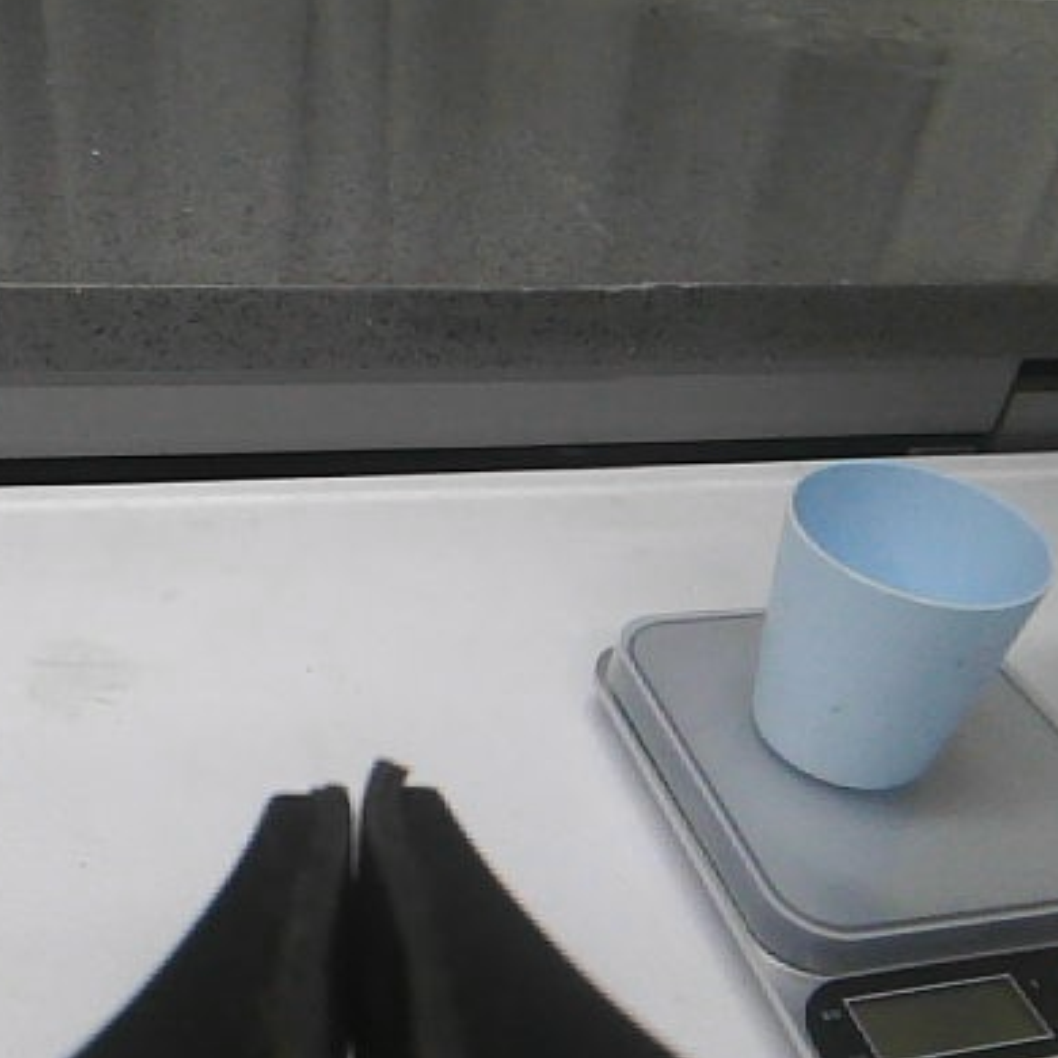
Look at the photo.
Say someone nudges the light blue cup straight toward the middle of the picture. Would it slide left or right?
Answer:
Left
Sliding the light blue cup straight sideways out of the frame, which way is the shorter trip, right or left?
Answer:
Right
